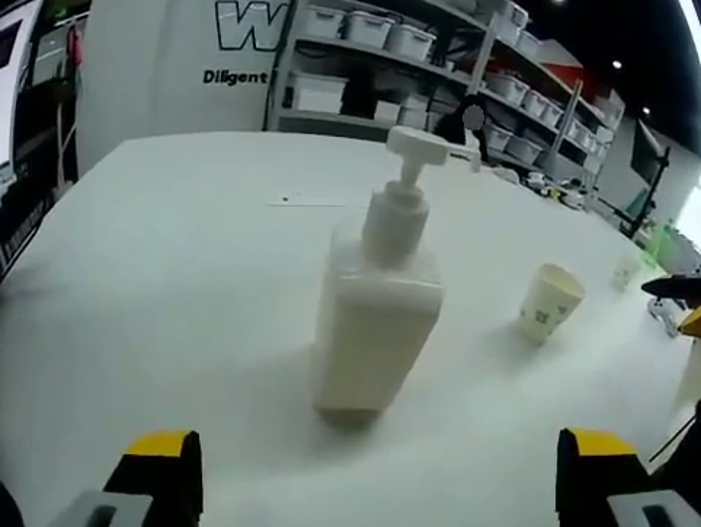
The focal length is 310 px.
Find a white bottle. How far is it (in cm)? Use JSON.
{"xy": [381, 286], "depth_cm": 15.7}
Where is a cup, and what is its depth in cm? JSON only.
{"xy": [556, 293], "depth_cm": 30.8}
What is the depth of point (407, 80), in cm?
225.4
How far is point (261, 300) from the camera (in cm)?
30.8
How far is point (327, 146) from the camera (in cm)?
90.4
